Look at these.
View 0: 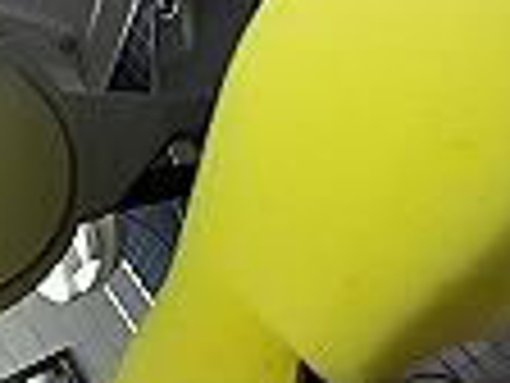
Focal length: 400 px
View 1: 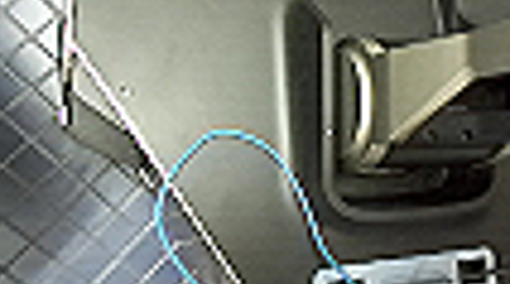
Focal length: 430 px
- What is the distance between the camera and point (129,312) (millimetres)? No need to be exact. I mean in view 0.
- 1201 millimeters
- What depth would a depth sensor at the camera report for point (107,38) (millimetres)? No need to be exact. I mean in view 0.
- 1132 millimeters
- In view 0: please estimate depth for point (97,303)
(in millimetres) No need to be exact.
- 1197 millimeters
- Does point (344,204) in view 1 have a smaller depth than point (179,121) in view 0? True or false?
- false
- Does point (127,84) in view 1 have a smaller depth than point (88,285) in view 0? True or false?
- true
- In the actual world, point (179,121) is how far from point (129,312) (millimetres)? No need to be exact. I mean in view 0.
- 1050 millimeters
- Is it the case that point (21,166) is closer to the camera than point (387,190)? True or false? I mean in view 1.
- false
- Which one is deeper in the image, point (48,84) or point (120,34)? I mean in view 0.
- point (120,34)
